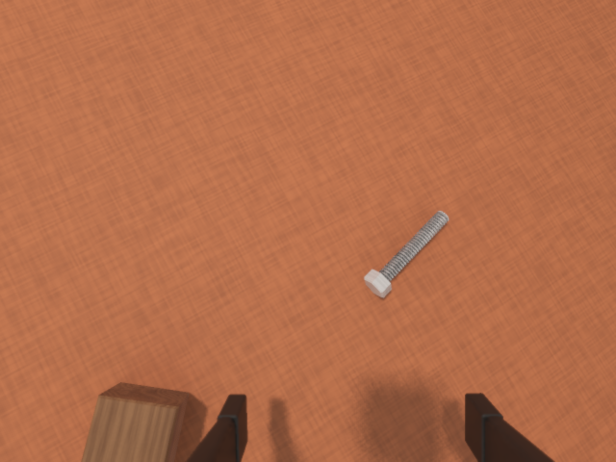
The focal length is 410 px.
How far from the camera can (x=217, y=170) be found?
0.218 m

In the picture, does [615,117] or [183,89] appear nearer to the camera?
[183,89]

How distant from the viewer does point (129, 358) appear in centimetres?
19.5

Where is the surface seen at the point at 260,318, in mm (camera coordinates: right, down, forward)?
(-24, 44, 208)

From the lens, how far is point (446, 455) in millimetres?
208

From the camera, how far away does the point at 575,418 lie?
0.222 meters

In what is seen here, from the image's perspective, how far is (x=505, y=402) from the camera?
8.57 inches

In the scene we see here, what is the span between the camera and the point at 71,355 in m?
0.192

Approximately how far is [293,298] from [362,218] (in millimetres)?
57

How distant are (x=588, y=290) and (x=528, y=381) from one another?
0.065 metres

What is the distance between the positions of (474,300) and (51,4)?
278mm

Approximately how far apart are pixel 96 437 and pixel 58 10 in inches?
8.42

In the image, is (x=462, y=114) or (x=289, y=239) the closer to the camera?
(x=289, y=239)

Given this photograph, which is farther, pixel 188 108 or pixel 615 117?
pixel 615 117

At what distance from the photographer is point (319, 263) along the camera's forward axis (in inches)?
8.54

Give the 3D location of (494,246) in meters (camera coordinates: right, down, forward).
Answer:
(0.105, 0.009, 0.233)

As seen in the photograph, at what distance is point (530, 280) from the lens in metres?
0.233

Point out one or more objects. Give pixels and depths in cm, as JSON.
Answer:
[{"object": "block", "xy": [136, 424], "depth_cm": 16.2}, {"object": "bolt", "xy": [404, 255], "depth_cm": 21.5}]
